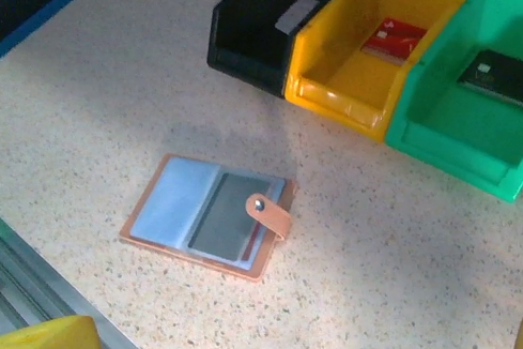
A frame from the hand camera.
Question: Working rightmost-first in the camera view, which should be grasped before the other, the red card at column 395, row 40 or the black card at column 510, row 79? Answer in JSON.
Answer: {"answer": "the black card"}

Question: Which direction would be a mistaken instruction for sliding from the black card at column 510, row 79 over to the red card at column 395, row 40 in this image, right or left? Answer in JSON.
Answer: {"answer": "right"}

